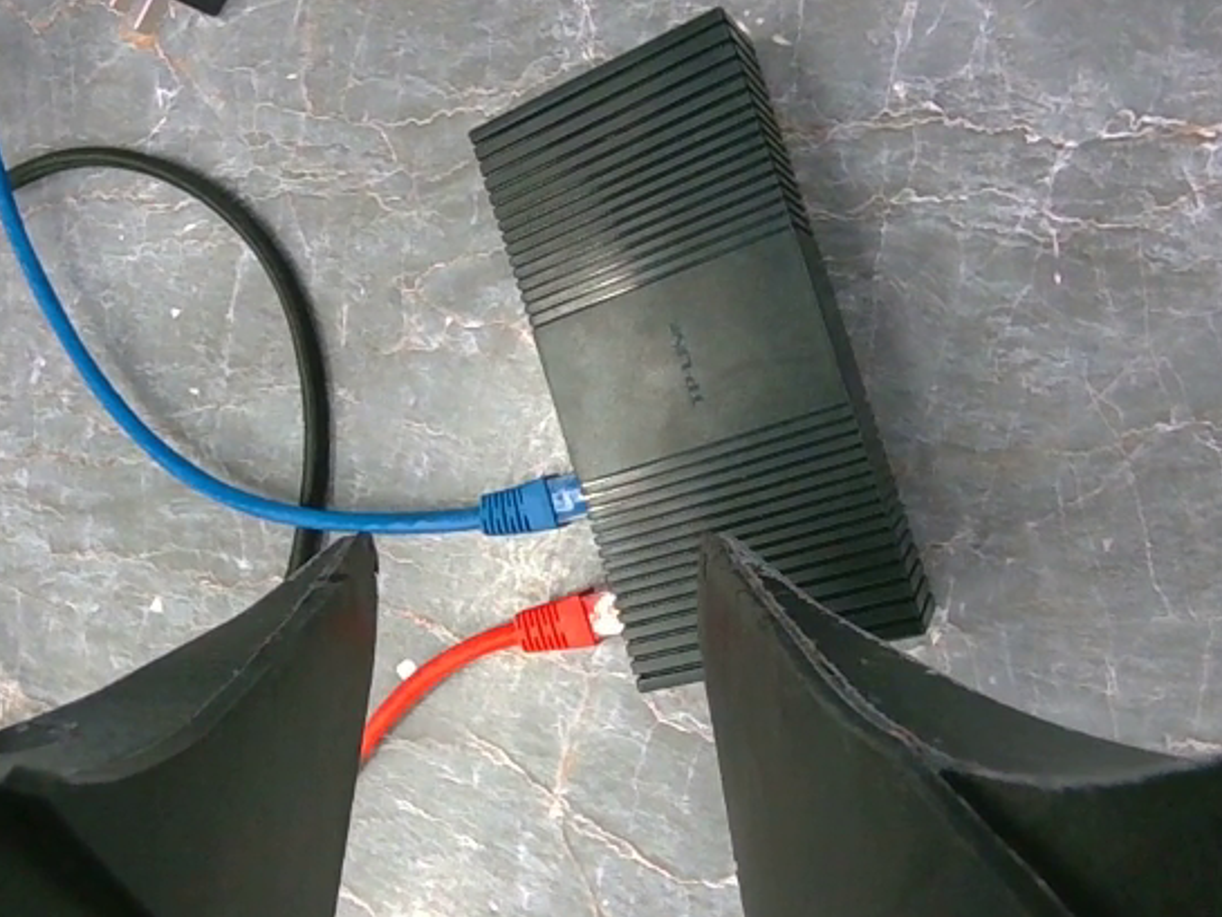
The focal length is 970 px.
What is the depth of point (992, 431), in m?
0.214
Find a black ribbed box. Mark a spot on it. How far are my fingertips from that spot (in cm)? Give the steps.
Where the fingertips would meet: at (537, 554), depth ≈ 14.9 cm
Black ribbed box: at (637, 171), depth ≈ 21.5 cm
Forward = object depth - fingertip depth = 21.5 - 14.9 = 6.6 cm
Right of the fingertips ≈ 2.2 cm
Down from the fingertips ≈ -7.7 cm
Straight-line distance = √(forward² + right² + down²) = √(6.6² + 2.2² + (-7.7)²) = 10.4 cm
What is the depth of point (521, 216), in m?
0.227
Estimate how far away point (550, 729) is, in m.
0.264
